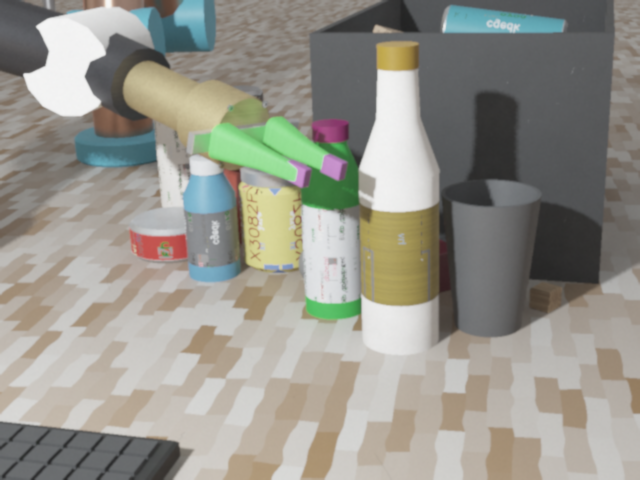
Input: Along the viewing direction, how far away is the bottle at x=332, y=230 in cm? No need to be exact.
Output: 77
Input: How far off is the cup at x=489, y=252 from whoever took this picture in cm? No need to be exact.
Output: 72
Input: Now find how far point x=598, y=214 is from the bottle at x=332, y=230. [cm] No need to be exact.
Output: 24
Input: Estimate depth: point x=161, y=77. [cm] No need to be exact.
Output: 73
